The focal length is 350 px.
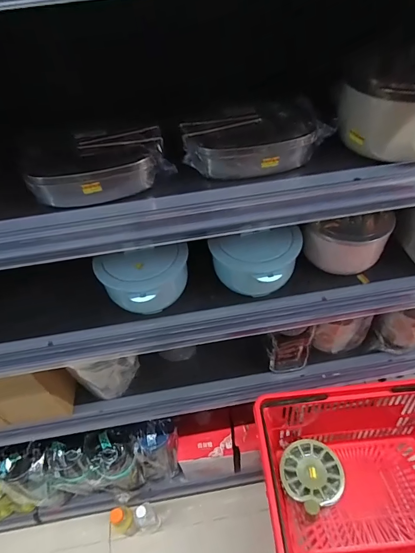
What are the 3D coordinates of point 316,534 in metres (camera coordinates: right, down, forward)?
(0.252, 0.595, 0.813)

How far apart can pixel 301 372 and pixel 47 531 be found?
141.8 cm

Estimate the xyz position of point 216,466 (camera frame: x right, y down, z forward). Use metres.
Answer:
(0.028, 0.599, 1.114)

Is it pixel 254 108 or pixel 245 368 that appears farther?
pixel 245 368

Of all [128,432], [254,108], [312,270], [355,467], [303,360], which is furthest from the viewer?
[128,432]

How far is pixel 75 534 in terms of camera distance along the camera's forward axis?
1563mm

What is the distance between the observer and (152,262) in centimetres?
55.6

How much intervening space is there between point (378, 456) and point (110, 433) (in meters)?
0.711

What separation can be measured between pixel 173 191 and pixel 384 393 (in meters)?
0.659

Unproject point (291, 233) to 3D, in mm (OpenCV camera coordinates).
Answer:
(138, -70, 582)

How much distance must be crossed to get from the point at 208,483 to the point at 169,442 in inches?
8.72

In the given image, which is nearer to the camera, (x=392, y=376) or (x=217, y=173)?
(x=217, y=173)

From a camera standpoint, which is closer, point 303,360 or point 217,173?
point 217,173

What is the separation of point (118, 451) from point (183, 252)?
0.647 metres

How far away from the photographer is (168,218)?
55.3cm

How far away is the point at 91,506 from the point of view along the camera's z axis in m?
1.147

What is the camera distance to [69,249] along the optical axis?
52.4 cm

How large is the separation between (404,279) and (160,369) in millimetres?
560

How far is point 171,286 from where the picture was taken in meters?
0.583

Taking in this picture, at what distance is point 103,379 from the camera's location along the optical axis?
0.761m

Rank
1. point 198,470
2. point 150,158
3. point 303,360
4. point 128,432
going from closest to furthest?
point 150,158, point 303,360, point 128,432, point 198,470

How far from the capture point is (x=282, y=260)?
575 mm

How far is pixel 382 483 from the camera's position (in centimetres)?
88.0
